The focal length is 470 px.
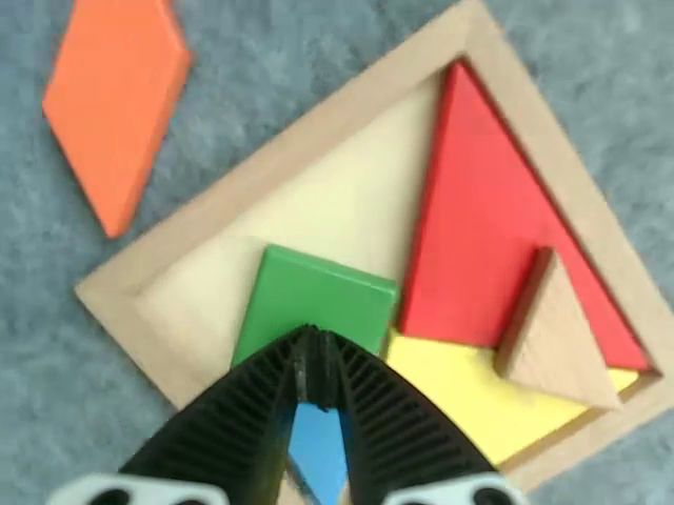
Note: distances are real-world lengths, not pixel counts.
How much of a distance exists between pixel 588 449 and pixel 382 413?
0.072 meters

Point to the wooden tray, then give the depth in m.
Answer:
[264, 159], 0.108 m

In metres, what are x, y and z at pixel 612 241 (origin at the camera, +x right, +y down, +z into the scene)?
(0.063, -0.003, 0.115)

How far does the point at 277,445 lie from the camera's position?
96mm

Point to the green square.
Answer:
(317, 299)

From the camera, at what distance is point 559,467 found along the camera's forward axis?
130 mm

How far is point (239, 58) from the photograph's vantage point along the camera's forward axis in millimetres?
110

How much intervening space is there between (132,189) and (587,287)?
0.111 meters

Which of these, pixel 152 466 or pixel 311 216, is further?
pixel 311 216

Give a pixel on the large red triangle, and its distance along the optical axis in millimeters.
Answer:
(483, 211), 112 millimeters

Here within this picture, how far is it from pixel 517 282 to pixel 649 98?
55mm

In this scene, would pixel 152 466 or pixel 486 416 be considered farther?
pixel 486 416

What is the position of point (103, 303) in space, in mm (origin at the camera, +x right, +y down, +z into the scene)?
(-59, 12, 114)

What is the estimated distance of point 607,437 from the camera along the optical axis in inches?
5.08

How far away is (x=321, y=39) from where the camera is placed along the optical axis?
0.361ft

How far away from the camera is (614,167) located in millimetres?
120

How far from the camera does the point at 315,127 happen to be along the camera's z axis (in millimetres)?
107

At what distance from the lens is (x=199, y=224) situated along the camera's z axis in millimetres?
111

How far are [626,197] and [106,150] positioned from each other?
4.93 inches

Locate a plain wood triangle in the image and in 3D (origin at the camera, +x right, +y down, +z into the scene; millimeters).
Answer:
[554,337], at (48, 20, 112)
